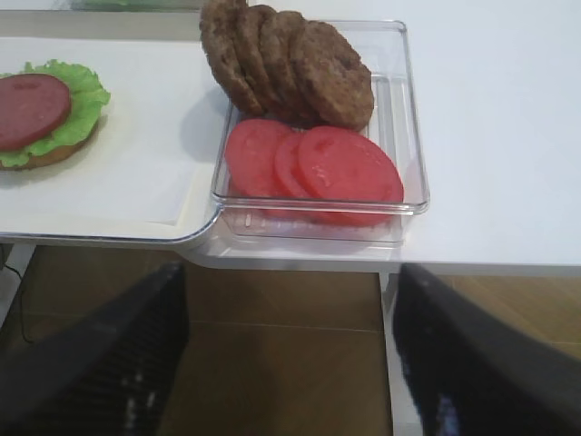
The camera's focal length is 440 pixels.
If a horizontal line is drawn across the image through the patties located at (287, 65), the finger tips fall below it.
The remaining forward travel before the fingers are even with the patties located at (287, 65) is 0.228 m.
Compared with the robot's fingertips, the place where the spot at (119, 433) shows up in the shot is lower.
